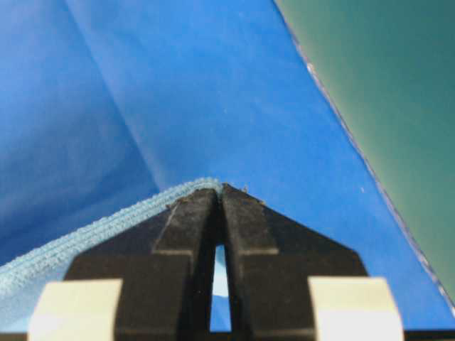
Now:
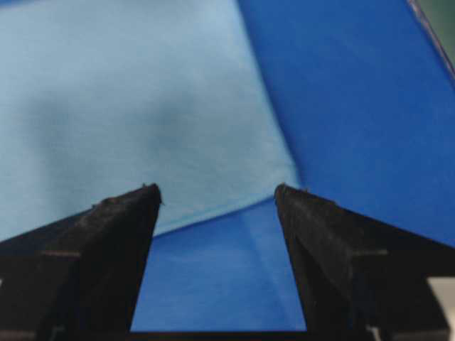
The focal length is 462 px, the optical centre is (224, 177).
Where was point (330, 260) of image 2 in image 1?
on the gripper
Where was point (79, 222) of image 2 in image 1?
on the gripper
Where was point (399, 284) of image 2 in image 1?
on the gripper
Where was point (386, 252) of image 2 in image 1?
on the gripper
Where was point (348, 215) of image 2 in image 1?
on the gripper
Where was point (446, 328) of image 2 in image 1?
on the gripper
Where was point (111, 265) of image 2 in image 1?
on the gripper
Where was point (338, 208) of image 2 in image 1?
on the gripper
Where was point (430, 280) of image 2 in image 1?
on the gripper
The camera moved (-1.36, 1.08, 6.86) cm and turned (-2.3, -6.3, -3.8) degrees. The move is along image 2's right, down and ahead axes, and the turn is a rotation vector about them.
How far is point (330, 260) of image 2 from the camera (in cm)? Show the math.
Same point in image 1: it moves with the camera, so can't triangulate
Estimated depth ≈ 10.3 cm
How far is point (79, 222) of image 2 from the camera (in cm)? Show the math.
Same point in image 1: it moves with the camera, so can't triangulate
Estimated depth ≈ 10.7 cm
